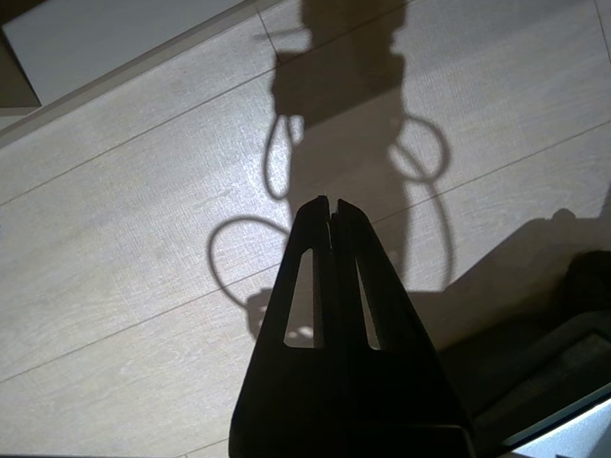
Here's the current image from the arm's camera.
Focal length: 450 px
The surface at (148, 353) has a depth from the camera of 55.7 centimetres.
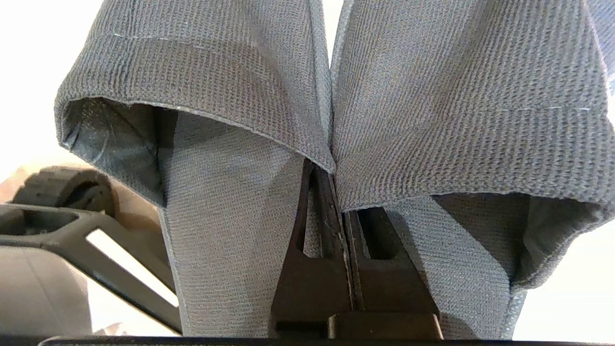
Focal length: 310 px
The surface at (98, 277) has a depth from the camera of 27.0 centimetres.
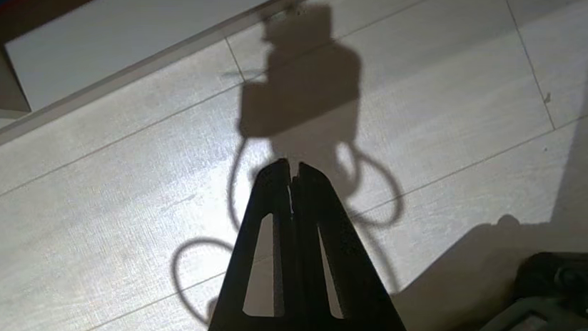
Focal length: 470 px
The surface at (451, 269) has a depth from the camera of 57.6 centimetres.
